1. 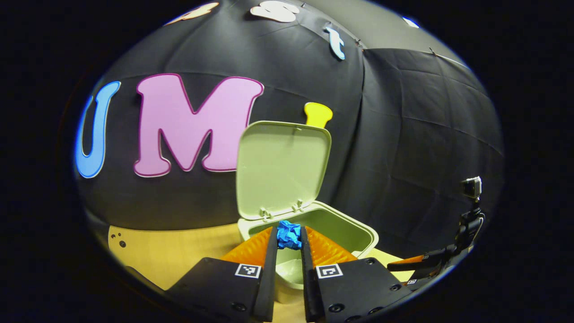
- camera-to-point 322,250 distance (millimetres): 88
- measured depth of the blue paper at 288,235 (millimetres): 120
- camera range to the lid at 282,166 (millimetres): 252
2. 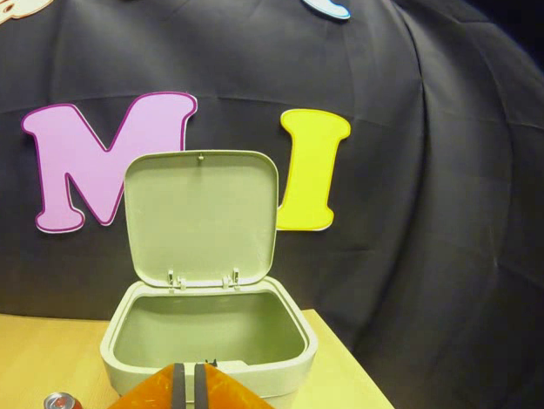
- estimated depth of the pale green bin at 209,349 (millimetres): 386
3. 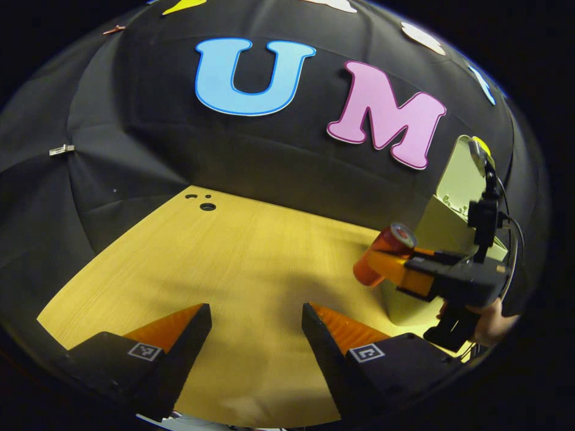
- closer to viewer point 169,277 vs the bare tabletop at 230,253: point 169,277
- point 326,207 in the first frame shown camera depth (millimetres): 299
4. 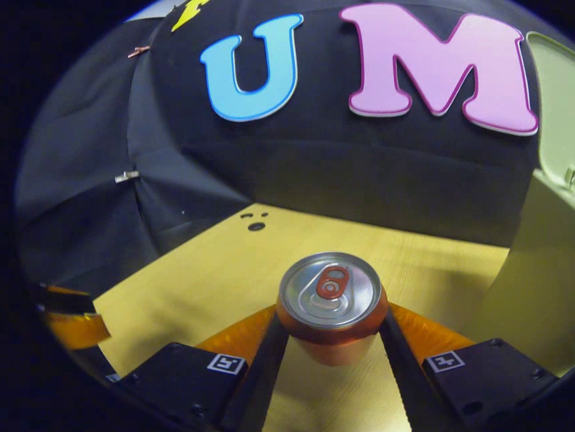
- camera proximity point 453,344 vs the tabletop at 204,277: point 453,344
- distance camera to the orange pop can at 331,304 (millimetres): 105
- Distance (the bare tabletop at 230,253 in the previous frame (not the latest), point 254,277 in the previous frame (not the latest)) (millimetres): 94
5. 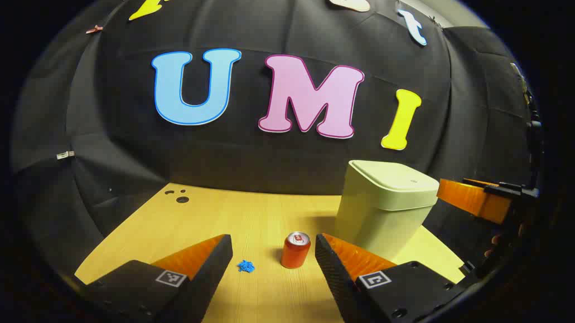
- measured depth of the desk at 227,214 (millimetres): 577
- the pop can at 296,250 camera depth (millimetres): 357
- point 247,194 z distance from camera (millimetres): 753
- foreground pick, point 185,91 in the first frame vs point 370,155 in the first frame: point 185,91 in the first frame
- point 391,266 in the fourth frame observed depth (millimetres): 414
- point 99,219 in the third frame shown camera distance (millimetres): 450
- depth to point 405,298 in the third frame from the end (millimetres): 340
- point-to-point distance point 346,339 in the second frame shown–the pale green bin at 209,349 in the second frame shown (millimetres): 574
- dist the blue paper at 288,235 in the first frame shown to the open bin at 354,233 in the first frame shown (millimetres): 194
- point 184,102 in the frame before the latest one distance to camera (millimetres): 501
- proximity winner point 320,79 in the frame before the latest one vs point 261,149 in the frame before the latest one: point 320,79 in the frame before the latest one
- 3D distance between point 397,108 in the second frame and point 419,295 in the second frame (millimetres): 544
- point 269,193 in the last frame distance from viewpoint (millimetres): 770
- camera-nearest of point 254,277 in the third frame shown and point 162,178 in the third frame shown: point 254,277 in the third frame shown
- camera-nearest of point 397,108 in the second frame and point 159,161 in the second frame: point 159,161 in the second frame
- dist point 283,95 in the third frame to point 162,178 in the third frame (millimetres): 523
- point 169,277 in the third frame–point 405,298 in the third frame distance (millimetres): 508
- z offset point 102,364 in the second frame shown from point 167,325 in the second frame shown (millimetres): 77
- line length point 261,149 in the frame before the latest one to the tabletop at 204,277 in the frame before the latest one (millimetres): 394
